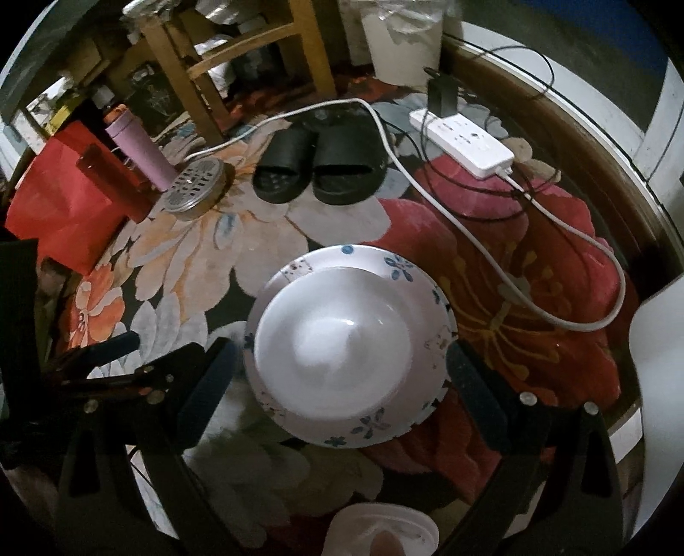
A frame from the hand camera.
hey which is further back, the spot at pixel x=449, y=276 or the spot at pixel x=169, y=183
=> The spot at pixel x=169, y=183
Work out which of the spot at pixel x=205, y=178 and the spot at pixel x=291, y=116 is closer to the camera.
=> The spot at pixel x=205, y=178
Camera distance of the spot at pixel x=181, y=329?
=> 320 mm
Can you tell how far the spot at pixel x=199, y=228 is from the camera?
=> 401 mm
